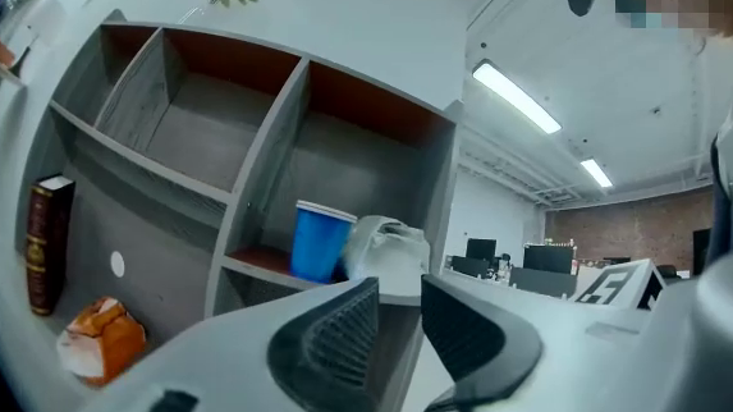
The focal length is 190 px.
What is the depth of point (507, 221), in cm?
399.2
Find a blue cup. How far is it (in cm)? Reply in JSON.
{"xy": [323, 229], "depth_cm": 19.9}
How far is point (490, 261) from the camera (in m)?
2.536
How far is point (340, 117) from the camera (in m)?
0.363
